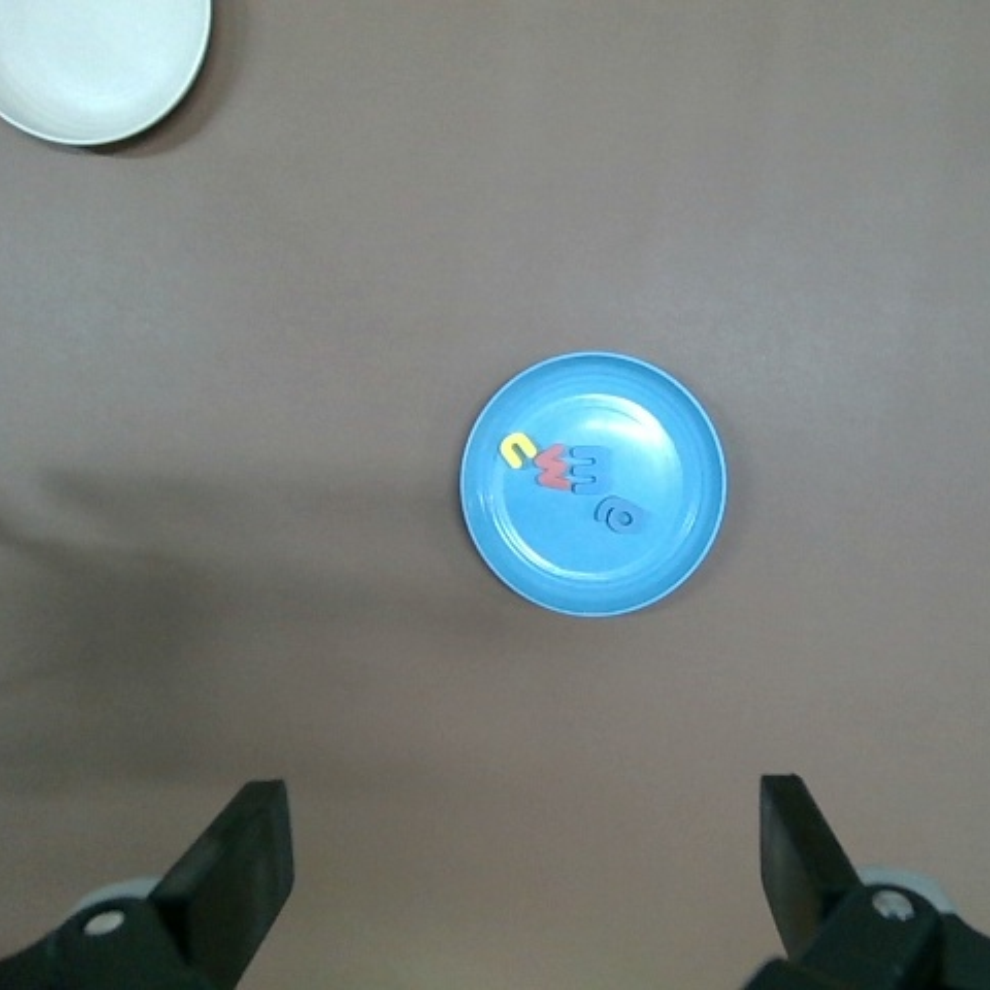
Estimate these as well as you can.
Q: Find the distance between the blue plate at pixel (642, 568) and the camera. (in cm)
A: 61.2 centimeters
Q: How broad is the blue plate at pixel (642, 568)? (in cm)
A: 19.7 centimeters
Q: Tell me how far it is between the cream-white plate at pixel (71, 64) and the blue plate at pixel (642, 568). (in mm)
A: 563 millimeters
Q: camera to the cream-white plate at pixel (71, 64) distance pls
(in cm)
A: 58.0 centimeters
